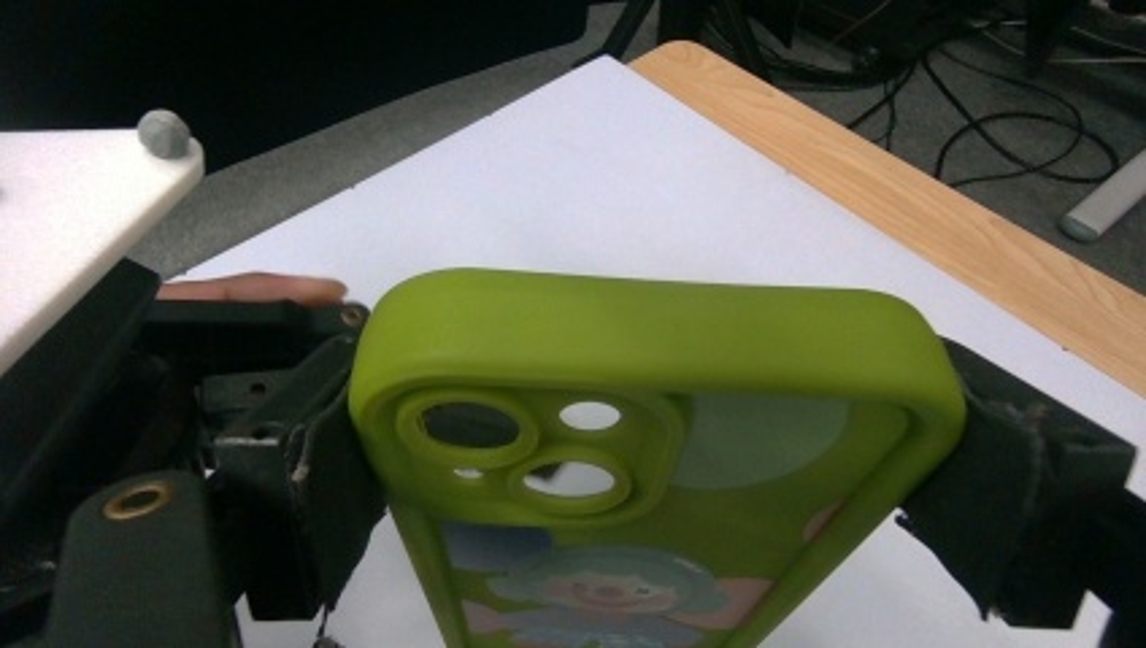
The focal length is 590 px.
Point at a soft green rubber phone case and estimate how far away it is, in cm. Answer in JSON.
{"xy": [647, 441], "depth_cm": 7.5}
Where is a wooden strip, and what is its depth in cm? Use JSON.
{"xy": [1052, 290], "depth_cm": 38.3}
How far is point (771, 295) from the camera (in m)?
0.07
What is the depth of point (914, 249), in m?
0.41
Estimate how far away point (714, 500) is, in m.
0.09
